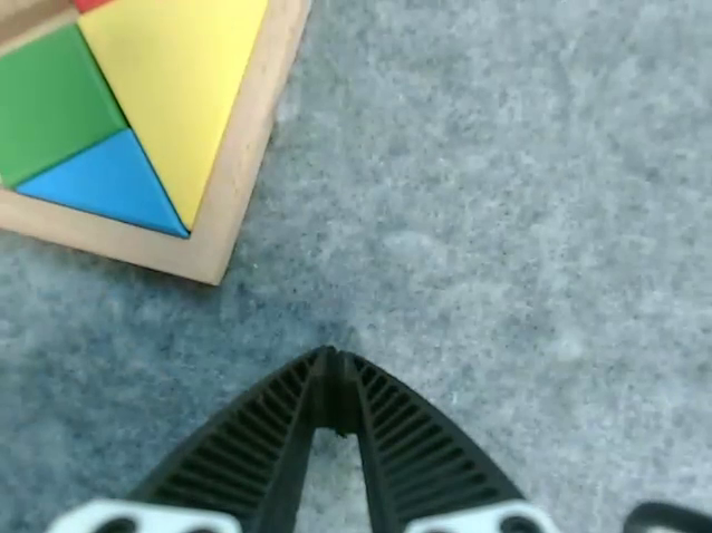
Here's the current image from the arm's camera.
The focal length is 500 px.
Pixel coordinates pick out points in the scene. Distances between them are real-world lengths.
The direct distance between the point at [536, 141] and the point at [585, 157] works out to 1.4 cm.
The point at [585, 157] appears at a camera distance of 13.9 cm.
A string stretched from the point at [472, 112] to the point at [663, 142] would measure 5.4 cm.
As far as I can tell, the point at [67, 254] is 13.5 cm from the camera.
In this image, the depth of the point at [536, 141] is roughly 14.0 cm.
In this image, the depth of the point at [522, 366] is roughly 13.0 cm.
